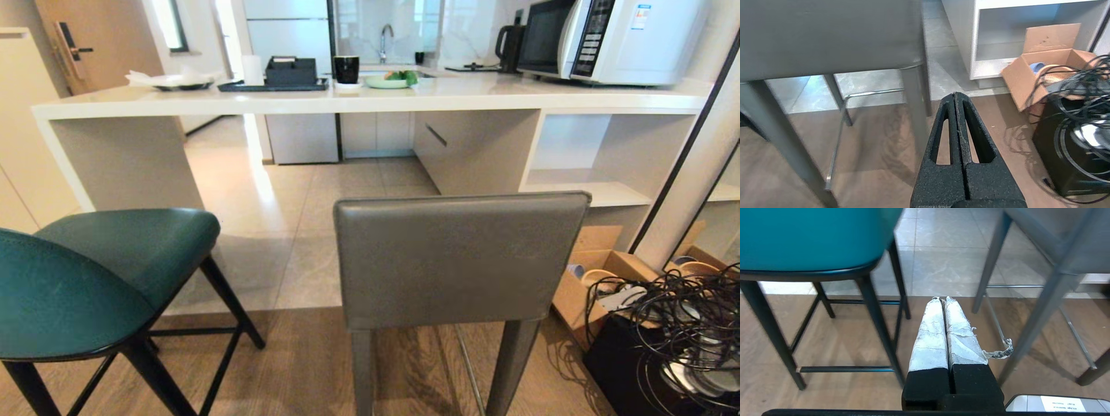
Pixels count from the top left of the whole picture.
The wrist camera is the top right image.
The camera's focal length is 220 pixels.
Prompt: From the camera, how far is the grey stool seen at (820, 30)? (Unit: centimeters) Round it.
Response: 36

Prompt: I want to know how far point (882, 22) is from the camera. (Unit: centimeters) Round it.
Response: 36

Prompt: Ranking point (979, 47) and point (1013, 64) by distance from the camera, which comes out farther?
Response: point (979, 47)

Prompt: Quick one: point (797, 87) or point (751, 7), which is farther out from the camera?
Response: point (797, 87)

